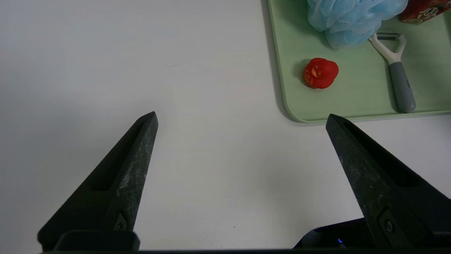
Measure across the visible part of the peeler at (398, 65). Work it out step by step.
True size ≈ 13.7 cm
Edges: (385, 32), (415, 106)
Size in the image = √((415 − 385)² + (106 − 32)²) = 80 px
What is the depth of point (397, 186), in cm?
7.6
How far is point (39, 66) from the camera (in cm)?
26.4
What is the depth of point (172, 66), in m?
0.30
